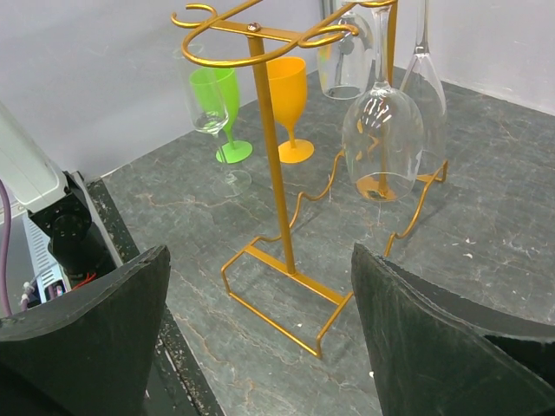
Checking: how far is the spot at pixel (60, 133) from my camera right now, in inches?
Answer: Looks like 29.4 in.
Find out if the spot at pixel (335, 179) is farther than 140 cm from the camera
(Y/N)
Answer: N
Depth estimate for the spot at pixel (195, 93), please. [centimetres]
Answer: Roughly 55.9 cm.
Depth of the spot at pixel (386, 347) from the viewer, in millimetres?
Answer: It's roughly 109 mm from the lens.
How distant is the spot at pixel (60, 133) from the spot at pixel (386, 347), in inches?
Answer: Around 32.3 in, point to point.
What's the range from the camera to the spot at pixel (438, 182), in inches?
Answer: 23.1 in from the camera.
